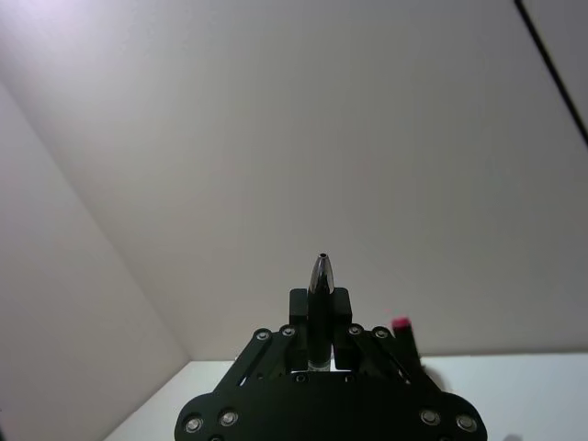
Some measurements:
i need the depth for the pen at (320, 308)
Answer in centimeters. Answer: approximately 15.1 cm
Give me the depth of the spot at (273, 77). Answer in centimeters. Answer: approximately 41.4 cm
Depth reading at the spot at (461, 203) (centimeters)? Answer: approximately 35.4 cm
